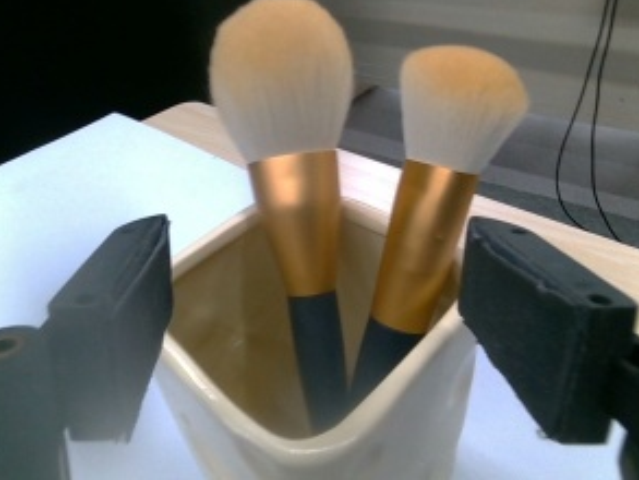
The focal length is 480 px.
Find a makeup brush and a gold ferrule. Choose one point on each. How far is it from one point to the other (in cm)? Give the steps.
Makeup brush: at (463, 90), depth ≈ 11.4 cm
Gold ferrule: at (295, 180), depth ≈ 14.6 cm
Offset in the image plane ≈ 4.4 cm
Depth offset = 14.6 - 11.4 = 3.2 cm
Total distance = sqrt(offset in the image plane^2 + depth offset^2) = sqrt(4.4^2 + 3.2^2) = 5.4 cm
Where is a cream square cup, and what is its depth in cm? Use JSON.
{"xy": [225, 367], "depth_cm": 18.3}
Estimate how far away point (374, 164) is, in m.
0.421
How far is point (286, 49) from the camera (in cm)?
13.9
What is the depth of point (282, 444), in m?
0.098
